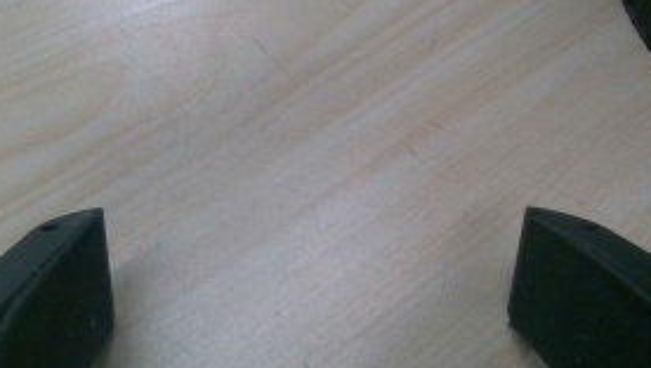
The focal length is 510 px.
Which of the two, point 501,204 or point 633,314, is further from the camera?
point 501,204

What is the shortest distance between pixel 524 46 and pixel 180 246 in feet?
0.373

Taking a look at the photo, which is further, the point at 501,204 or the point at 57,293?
the point at 501,204

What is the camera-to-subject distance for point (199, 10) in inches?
6.00

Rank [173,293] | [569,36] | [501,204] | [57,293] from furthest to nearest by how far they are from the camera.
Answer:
[569,36] → [501,204] → [173,293] → [57,293]

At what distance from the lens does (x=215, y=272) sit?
0.113 metres

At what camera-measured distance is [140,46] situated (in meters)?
0.144

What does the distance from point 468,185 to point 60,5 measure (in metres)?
0.129

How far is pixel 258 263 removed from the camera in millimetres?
116

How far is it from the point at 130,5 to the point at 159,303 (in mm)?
94

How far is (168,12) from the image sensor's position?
0.151 m

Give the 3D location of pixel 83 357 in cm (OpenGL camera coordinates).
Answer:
(-3.8, -2.7, -7.5)

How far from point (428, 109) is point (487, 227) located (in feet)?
0.117

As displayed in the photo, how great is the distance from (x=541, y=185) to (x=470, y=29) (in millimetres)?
53

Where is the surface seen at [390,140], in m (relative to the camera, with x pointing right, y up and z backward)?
(0.016, 0.011, -0.136)

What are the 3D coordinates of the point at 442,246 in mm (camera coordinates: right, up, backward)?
(27, -15, -123)

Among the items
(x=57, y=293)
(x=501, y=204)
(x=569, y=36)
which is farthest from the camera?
(x=569, y=36)

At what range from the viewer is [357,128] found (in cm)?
13.7

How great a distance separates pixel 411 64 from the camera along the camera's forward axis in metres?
0.150

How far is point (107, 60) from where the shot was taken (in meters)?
0.141

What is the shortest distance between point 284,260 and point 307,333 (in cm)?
1.7

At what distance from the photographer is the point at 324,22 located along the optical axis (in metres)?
0.155

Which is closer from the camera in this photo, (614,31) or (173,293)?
(173,293)
